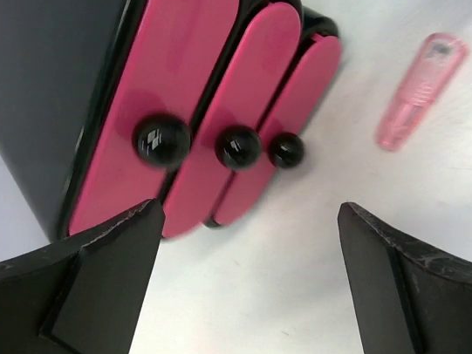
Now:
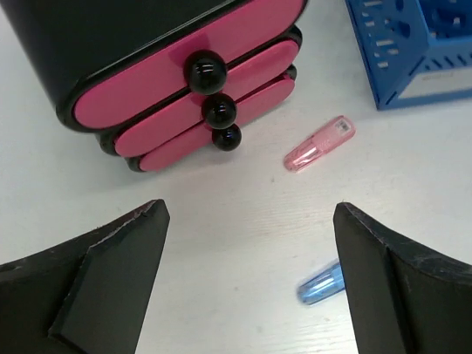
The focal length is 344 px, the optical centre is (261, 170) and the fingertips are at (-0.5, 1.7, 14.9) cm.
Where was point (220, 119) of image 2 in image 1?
[240, 158]
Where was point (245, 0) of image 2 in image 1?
[132, 26]
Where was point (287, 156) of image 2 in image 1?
[377, 133]
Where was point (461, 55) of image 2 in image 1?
out of view
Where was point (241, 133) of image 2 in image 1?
[300, 140]
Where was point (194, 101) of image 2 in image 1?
[208, 145]
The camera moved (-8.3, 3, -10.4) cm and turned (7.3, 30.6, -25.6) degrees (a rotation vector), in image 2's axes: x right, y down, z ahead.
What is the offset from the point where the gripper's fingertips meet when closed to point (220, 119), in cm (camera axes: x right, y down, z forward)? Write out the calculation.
Match in image 1: (240, 158)
Lens distortion: small
Corrected for the turn = (240, 158) rotated by (-7.3, -30.6, 25.6) degrees = (34, 147)
Shift in x = 34 - 220 = -186 px
Pixels from centre = 34 - 261 = -227 px
Depth = (focal length * move right - pixels from centre * move ahead) / shift = (344 * (-8.3) - (-227) * (-10.4)) / (-186) = (-2855.2 - 2360.8) / (-186) = -5216 / (-186) = 28.0 cm
Right of the camera = (x - centre x) * depth / focal length = (220 - 261) * 28.0 / 344 = -3.3 cm
Down from the camera = (y - centre y) * depth / focal length = (119 - 170) * 28.0 / 344 = -4.2 cm
Offset = (right, down, depth) - fingertips = (-3.3, -4.2, 28.0) - (-0.5, 1.7, 14.9) = (-2.8, -5.9, 13.1) cm
Between the fingers? no
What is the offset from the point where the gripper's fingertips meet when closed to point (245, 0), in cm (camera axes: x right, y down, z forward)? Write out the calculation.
Match in image 1: (132, 26)
Lens distortion: small
Corrected for the turn = (132, 26) rotated by (-7.3, -30.6, 25.6) degrees = (-25, -68)
Shift in x = -25 - 245 = -270 px
Pixels from centre = -25 - 261 = -286 px
Depth = (focal length * move right - pixels from centre * move ahead) / shift = (344 * (-8.3) - (-286) * (-10.4)) / (-270) = (-2855.2 - 2974.4) / (-270) = -5829.6 / (-270) = 21.6 cm
Right of the camera = (x - centre x) * depth / focal length = (245 - 261) * 21.6 / 344 = -1.0 cm
Down from the camera = (y - centre y) * depth / focal length = (0 - 170) * 21.6 / 344 = -10.7 cm
Offset = (right, down, depth) - fingertips = (-1.0, -10.7, 21.6) - (-0.5, 1.7, 14.9) = (-0.5, -12.4, 6.7) cm
Between the fingers? no
